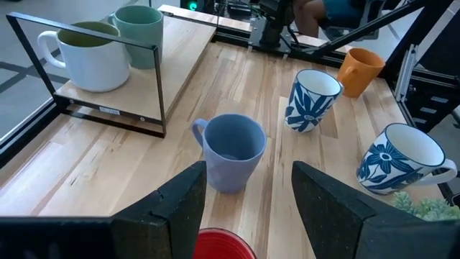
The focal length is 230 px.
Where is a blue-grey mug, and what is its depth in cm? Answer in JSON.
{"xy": [232, 137], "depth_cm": 37.3}
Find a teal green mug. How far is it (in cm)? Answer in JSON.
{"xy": [141, 29], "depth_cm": 40.3}
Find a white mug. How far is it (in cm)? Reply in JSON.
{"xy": [95, 63], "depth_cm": 36.8}
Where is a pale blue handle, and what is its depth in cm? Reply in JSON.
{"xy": [200, 122], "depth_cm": 35.0}
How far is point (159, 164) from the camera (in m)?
0.386
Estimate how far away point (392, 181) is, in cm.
36.0
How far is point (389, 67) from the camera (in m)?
0.667
